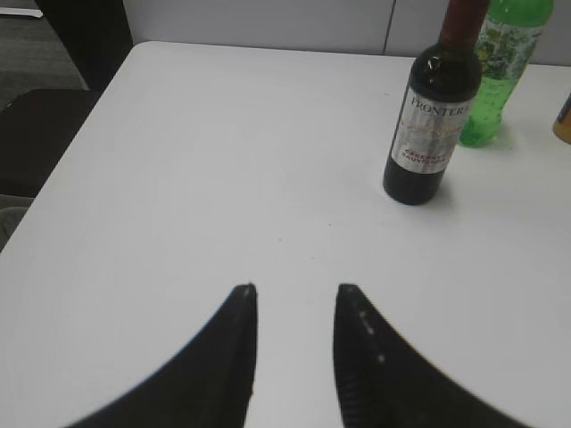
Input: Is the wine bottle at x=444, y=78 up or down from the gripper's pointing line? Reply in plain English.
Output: To aim directly at the wine bottle at x=444, y=78, the end effector must shift, in its own frame, up.
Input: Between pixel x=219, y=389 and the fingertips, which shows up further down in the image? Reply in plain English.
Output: Pixel x=219, y=389 is further down in the image.
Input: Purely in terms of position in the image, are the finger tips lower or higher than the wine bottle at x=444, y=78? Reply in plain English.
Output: The finger tips are lower in the image.
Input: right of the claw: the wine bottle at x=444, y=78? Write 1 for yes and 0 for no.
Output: 1
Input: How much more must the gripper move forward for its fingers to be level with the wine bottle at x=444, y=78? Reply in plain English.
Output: The approach-axis offset between the TCP and the wine bottle at x=444, y=78 is 264 mm.
